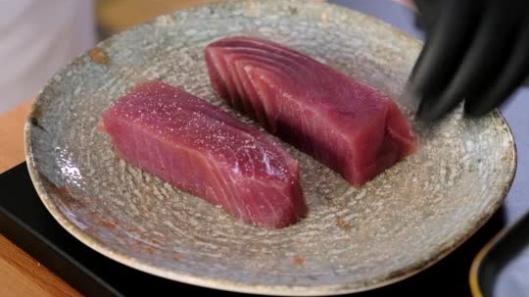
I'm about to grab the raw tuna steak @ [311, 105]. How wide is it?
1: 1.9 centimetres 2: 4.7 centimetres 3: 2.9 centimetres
2

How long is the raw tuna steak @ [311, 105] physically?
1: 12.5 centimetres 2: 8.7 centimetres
1

